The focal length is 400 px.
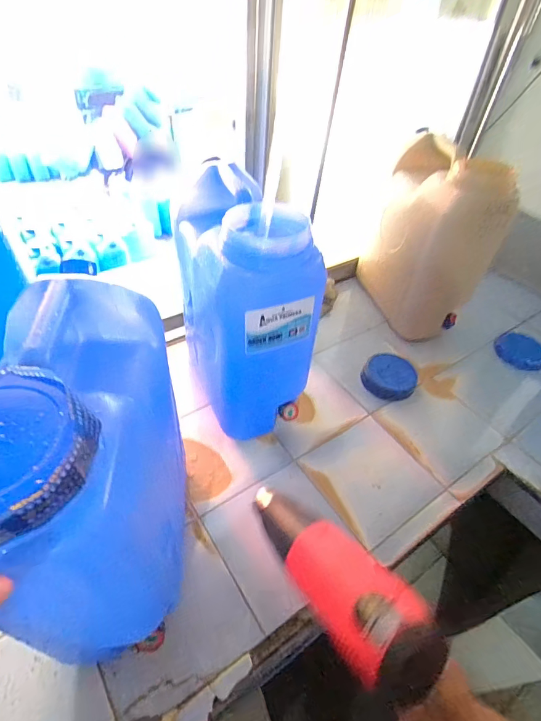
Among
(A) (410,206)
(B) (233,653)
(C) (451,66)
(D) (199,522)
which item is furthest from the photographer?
(C) (451,66)

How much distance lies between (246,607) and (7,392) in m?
0.468

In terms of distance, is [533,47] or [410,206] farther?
[533,47]

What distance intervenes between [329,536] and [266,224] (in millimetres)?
377

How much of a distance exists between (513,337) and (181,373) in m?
0.811

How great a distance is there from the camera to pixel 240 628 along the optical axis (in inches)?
22.02

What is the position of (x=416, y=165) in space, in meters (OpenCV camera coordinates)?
(0.320, -0.428, 0.876)

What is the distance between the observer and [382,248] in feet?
3.214

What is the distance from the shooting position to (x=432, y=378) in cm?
92.5

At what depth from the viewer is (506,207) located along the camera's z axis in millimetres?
756

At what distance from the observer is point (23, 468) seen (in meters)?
0.252

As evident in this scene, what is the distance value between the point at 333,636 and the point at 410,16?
1172mm

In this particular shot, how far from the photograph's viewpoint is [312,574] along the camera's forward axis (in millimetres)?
381

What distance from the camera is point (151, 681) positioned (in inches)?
20.30

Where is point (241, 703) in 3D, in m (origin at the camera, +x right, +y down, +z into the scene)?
(-0.082, 0.980, 1.140)

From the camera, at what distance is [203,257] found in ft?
1.836

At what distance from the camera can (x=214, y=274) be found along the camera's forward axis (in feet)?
1.751

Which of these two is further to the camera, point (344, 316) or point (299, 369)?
point (344, 316)

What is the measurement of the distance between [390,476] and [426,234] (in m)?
0.504

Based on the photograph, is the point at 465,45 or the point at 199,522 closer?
the point at 199,522

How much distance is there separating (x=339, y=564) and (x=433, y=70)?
44.00 inches

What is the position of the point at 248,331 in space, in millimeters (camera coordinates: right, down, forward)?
(-31, -40, 556)

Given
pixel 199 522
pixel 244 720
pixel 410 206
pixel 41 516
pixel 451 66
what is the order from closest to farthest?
pixel 41 516 < pixel 199 522 < pixel 410 206 < pixel 451 66 < pixel 244 720
